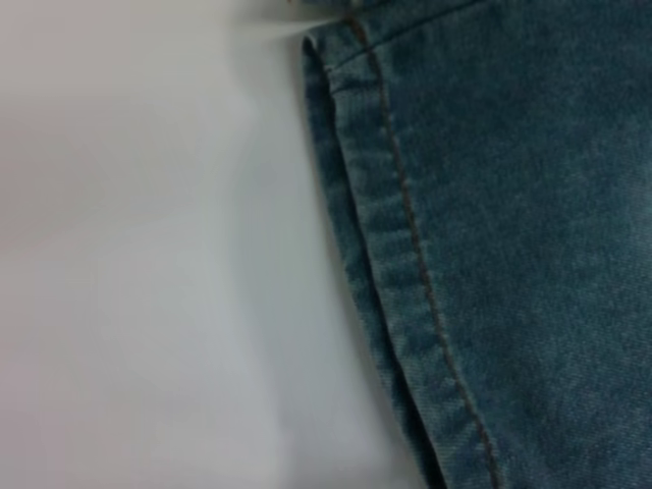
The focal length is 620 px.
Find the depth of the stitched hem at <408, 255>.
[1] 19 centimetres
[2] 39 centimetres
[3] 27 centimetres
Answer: [1] 19 centimetres
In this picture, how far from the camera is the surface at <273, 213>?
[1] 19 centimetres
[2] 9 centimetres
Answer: [1] 19 centimetres
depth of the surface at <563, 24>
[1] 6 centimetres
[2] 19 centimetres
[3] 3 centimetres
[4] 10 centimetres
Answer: [2] 19 centimetres
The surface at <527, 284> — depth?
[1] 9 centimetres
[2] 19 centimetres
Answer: [2] 19 centimetres
